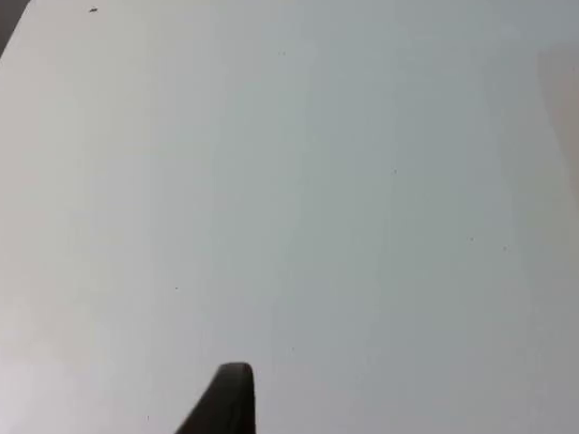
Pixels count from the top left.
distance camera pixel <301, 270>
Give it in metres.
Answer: About 0.456 metres.
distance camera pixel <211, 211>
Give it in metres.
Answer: About 0.495 metres.
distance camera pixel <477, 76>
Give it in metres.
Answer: About 0.584 metres.
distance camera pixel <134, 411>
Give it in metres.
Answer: About 0.384 metres.
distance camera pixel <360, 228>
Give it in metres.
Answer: About 0.482 metres.
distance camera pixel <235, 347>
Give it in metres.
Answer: About 0.417 metres.
